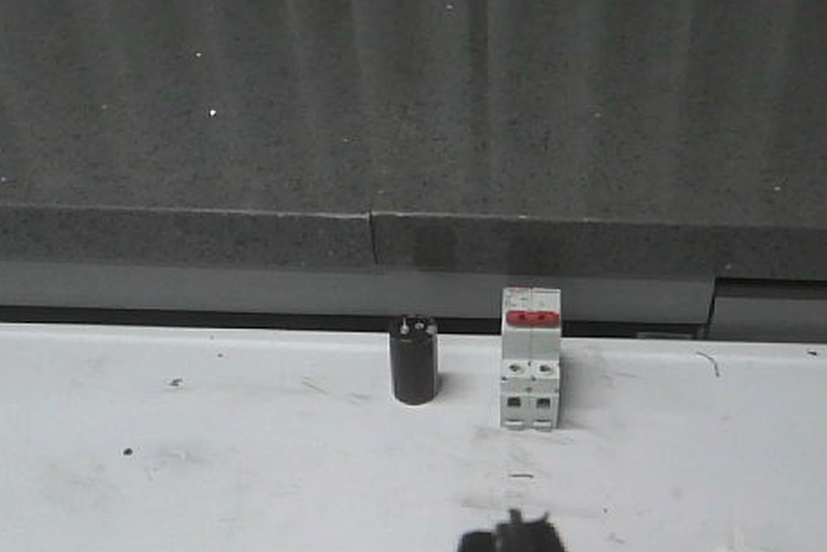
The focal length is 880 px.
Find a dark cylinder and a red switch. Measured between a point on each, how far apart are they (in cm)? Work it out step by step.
Dark cylinder: pixel (413, 359), depth ≈ 54.0 cm
Red switch: pixel (529, 359), depth ≈ 52.4 cm
Offset in the image plane ≈ 7.1 cm
Depth offset = 54.0 - 52.4 = 1.6 cm
Straight-line distance = √(offset in the image plane² + depth offset²) = √(7.1² + 1.6²) = 7.3 cm
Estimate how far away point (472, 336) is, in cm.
61.5
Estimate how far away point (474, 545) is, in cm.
11.1
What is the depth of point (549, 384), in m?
0.517
